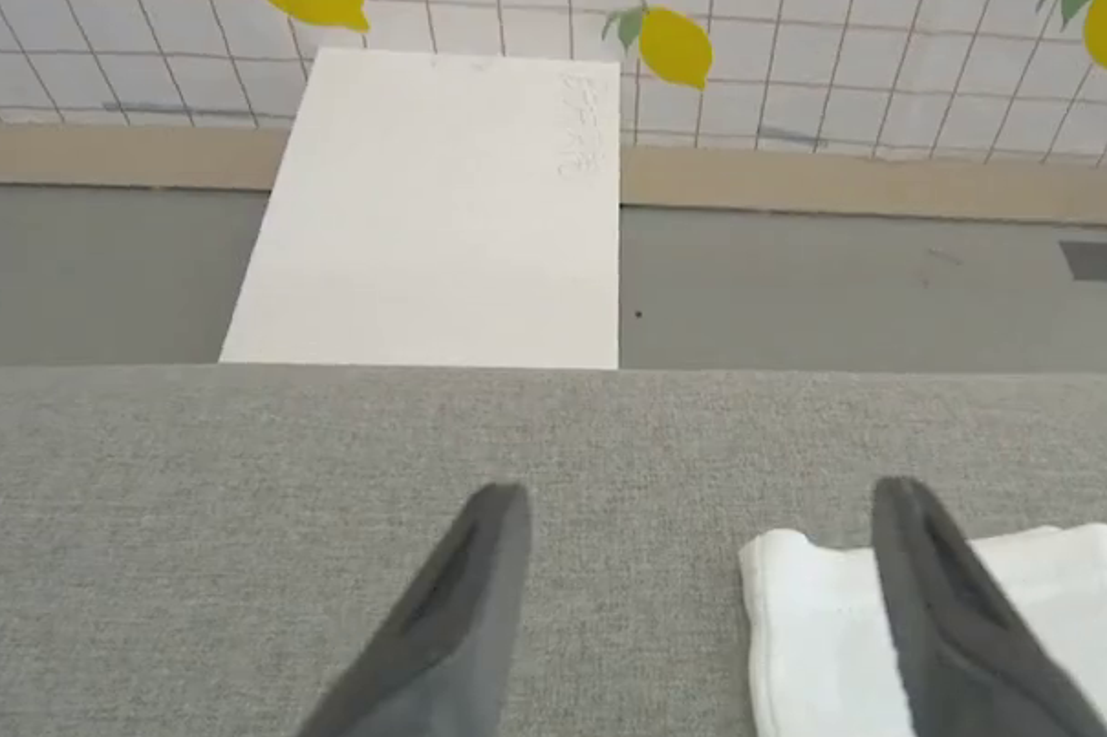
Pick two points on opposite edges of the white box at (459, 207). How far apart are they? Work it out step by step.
Real size: about 22.4 cm
Edge pixels: (268, 204), (618, 210)
Apparent size = sqrt((618 - 268)^2 + (210 - 204)^2) = 350 px
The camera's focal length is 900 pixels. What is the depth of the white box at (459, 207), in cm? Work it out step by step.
Depth = focal length * real size / apparent size = 900 * 22.4 / 350 = 57.6 cm
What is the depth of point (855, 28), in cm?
65.8
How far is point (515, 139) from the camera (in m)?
0.623
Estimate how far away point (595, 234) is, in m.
0.577
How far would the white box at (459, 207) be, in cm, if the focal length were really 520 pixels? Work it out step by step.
Depth = focal length * real size / apparent size = 520 * 22.4 / 350 = 33.3 cm
